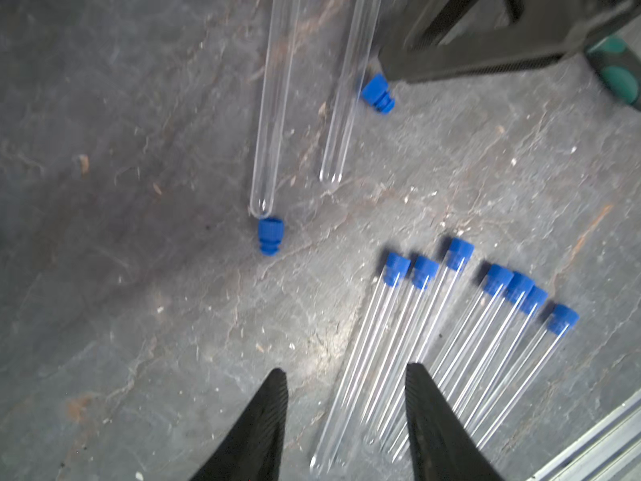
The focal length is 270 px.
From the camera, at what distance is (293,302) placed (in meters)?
0.185

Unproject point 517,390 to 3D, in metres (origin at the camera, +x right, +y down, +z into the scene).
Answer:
(0.163, 0.115, 0.210)

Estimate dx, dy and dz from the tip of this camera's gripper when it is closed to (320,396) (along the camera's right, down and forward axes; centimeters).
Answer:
(-0.8, 5.6, 9.9)

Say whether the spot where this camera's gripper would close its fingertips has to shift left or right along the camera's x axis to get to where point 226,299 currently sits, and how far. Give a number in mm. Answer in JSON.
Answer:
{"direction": "left", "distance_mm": 69}

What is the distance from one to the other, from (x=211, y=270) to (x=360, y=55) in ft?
0.526

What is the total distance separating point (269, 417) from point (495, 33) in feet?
0.480

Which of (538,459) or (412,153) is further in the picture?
(538,459)

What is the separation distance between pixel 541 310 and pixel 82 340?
323 mm

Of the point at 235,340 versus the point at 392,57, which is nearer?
the point at 392,57

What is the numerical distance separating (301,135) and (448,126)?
102 mm

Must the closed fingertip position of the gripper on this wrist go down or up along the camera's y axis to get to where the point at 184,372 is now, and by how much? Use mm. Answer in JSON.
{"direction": "down", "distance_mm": 32}

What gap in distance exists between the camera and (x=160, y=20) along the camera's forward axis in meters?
0.159

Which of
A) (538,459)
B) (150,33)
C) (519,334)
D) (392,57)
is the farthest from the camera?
(538,459)

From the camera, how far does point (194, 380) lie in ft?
0.613

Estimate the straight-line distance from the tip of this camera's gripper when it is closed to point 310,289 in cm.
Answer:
9.2

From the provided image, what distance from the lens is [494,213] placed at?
19.0cm

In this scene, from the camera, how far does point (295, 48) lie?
16.5 centimetres

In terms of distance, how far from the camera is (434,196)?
184 mm

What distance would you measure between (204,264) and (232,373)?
0.071 metres

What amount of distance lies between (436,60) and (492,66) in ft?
0.079

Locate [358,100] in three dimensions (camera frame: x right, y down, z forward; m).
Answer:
(0.025, -0.086, 0.172)

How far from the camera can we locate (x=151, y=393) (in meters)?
0.186

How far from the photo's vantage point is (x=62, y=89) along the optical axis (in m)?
0.160

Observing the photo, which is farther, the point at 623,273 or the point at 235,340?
the point at 623,273

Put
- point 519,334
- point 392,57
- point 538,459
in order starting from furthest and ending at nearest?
point 538,459, point 519,334, point 392,57

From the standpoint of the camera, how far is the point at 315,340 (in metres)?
0.190

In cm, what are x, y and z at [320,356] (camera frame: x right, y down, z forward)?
(0.1, 7.6, 19.2)
